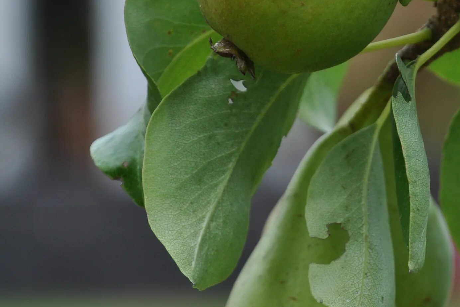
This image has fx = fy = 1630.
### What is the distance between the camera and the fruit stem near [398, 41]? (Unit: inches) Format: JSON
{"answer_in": 20.8}

